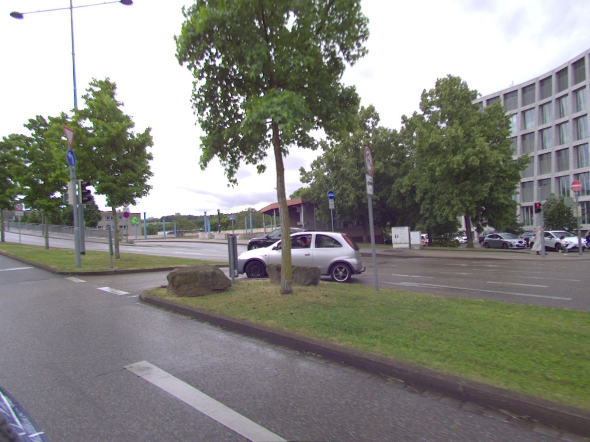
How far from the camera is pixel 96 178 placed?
1498cm

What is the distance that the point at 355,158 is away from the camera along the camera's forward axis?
27.9 m

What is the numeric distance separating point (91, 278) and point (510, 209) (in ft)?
82.0

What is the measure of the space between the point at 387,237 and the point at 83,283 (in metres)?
32.7

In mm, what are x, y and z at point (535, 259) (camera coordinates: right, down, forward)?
(11804, 1848, 17913)

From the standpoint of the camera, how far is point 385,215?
3012 cm

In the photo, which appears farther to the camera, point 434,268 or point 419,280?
point 434,268

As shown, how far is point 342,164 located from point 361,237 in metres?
10.4

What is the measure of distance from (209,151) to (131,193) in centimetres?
933

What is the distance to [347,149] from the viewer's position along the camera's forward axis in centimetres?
3013

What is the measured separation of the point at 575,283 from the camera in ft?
32.1

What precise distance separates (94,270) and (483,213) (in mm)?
24638

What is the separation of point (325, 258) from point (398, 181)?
53.4 ft

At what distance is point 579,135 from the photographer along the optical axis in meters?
48.1

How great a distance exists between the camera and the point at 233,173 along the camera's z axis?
338 inches

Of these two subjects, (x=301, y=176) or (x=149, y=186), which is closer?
(x=149, y=186)

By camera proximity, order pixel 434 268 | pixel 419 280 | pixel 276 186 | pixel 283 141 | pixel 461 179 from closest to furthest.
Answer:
pixel 283 141 → pixel 276 186 → pixel 419 280 → pixel 434 268 → pixel 461 179

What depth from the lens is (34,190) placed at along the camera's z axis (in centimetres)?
2081

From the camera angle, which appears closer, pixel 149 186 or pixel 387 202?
pixel 149 186

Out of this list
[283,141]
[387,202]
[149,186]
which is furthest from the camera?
[387,202]

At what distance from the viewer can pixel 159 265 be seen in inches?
584

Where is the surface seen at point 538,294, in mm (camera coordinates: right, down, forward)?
(5436, 1594, 8181)

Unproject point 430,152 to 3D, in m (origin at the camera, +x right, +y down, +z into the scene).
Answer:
(8.41, -4.13, 22.63)
